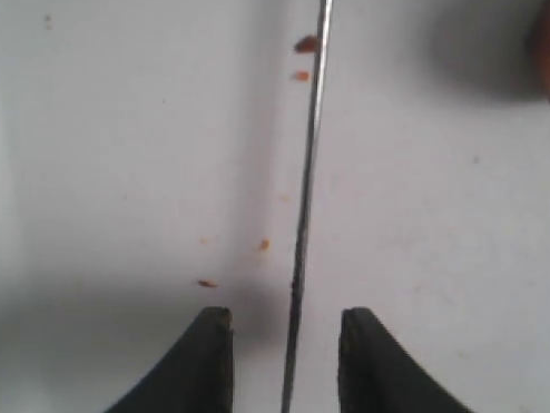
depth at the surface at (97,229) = 13.7cm
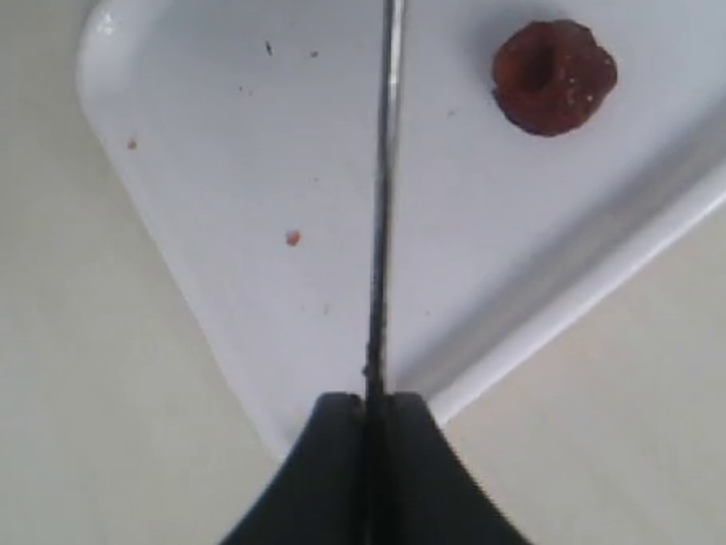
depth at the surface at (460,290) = 20.9cm
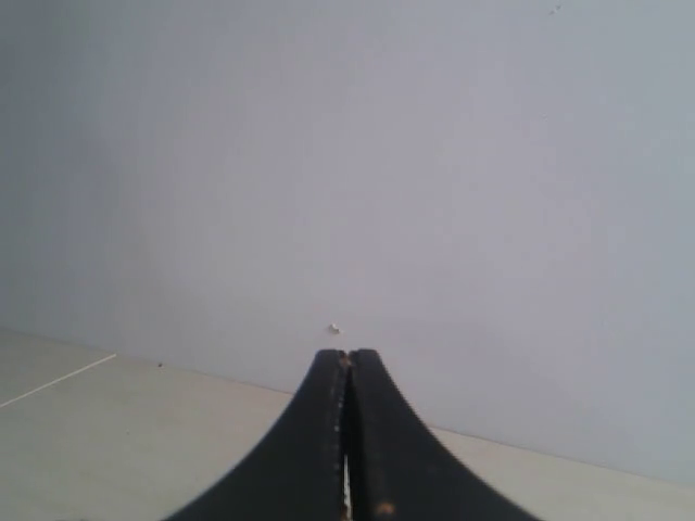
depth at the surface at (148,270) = 91.1cm
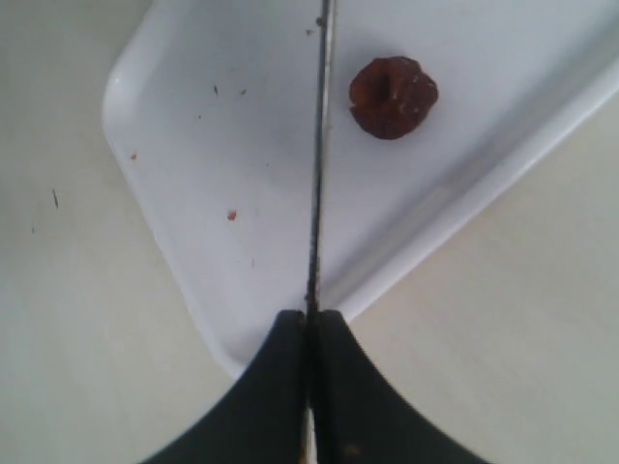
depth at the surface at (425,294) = 16.1cm
